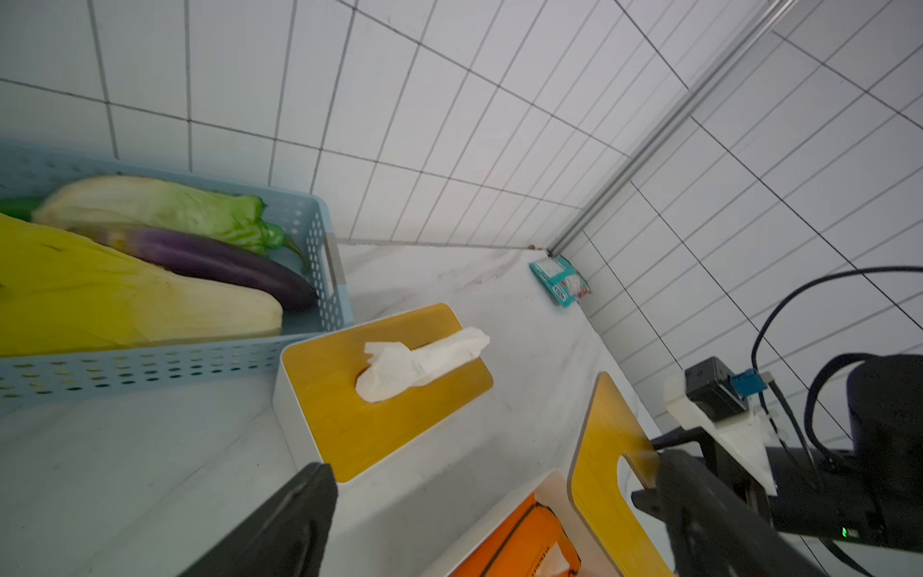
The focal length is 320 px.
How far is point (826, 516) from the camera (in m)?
0.222
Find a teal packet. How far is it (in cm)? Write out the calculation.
Location: (555, 271)
Edges: (544, 258), (577, 298)
Span in the image = √((577 − 544)² + (298 − 258)²) = 52 px
Real span ≈ 12.5 cm
Distance = focal length × real span ÷ span in the image = 320 × 12.5 ÷ 52 = 76.9 cm
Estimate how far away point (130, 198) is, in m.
0.312
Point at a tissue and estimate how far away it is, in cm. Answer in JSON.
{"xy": [399, 369], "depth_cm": 29.6}
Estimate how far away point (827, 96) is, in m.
0.547
